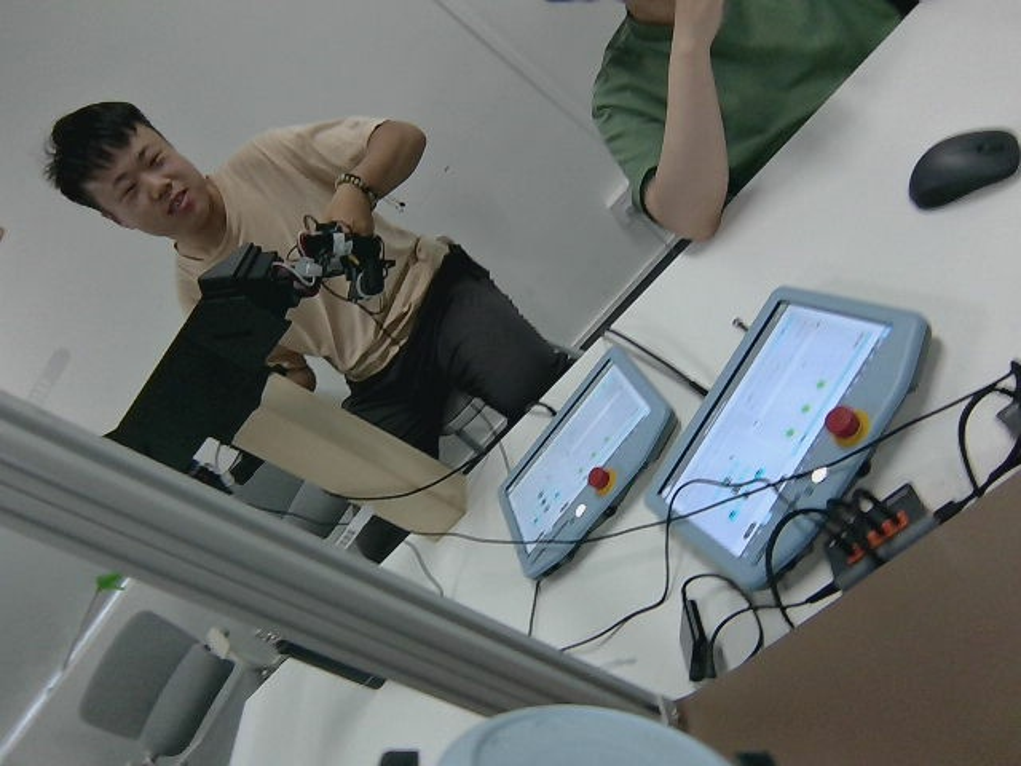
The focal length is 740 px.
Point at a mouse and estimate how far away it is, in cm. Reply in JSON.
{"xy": [973, 160], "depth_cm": 72.0}
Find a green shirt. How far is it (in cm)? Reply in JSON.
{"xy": [785, 55], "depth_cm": 104.1}
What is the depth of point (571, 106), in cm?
218.4
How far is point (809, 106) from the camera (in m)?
1.049
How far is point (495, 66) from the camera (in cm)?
209.8
